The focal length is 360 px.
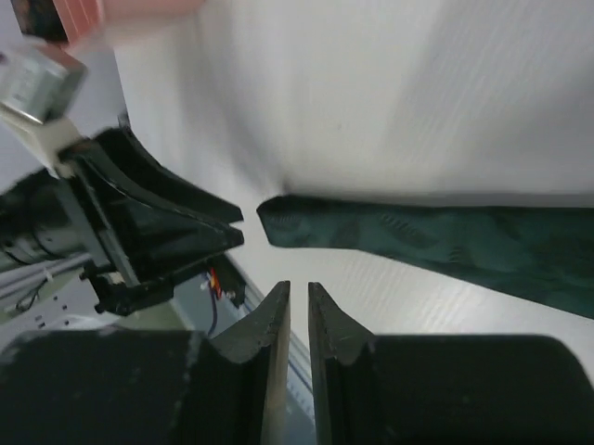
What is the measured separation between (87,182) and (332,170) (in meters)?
0.163

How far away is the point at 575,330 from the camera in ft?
0.579

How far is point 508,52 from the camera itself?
0.482ft

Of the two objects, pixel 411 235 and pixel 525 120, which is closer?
pixel 525 120

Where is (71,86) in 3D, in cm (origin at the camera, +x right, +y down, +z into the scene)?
(-14.6, -9.2, 23.8)

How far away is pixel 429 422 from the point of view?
0.035 metres

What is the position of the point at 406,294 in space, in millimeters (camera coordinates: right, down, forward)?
(80, 48, 264)

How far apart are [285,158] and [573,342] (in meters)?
0.227

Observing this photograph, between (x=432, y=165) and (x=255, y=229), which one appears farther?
(x=255, y=229)

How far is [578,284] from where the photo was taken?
0.152m

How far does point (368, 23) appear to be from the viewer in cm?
19.1

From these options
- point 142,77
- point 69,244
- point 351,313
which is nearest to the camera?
point 69,244

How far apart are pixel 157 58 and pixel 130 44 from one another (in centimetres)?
7.6

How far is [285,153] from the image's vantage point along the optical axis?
0.305 m

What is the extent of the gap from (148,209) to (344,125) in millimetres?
144

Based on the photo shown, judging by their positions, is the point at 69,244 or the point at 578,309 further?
the point at 69,244

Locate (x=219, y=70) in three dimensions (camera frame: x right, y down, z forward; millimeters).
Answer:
(-68, -140, 327)

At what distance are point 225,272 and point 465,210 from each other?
0.373m

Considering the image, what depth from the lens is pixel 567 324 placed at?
0.586 feet

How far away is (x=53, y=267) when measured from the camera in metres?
0.706

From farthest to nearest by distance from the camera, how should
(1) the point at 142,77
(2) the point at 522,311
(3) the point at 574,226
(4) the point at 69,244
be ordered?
(1) the point at 142,77 > (4) the point at 69,244 > (2) the point at 522,311 > (3) the point at 574,226

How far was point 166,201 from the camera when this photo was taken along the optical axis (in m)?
0.263

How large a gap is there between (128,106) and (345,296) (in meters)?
0.471
